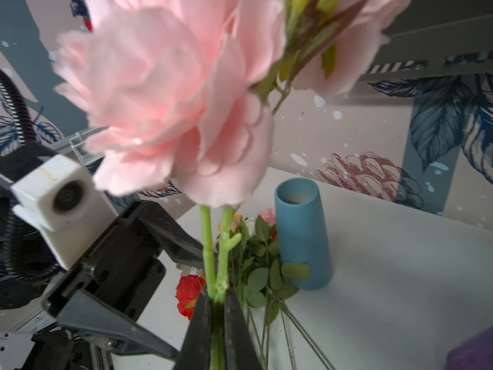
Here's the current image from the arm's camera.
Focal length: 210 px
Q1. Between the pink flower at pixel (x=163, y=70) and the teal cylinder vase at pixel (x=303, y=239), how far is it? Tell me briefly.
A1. The distance is about 36.6 cm.

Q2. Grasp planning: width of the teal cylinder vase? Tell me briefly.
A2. Something like 8.2 cm.

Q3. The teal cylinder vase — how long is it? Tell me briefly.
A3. I make the teal cylinder vase about 21.8 cm.

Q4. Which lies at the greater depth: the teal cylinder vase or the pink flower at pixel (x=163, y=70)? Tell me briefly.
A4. I think the teal cylinder vase.

